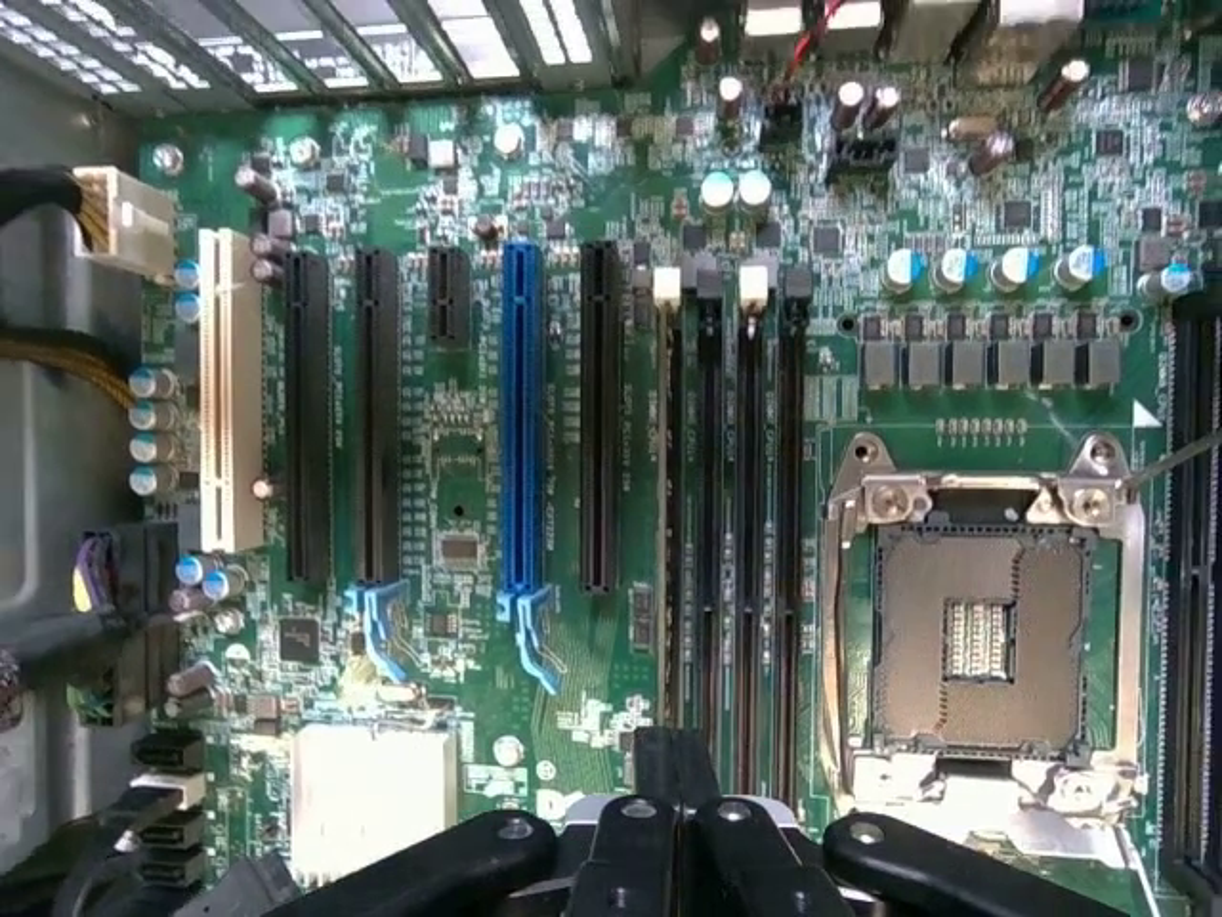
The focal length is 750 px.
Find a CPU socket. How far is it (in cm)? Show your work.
Pixel: (984, 633)
Edge pixels: (821, 650), (1140, 650)
Size in pixels = 1140 - 821 = 319 px
Actual size ≈ 7.7 cm
Depth = focal length * actual size / size in pixels = 750 * 7.7 / 319 = 18.1 cm
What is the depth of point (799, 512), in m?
0.193
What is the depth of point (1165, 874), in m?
0.183
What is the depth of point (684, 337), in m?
0.195
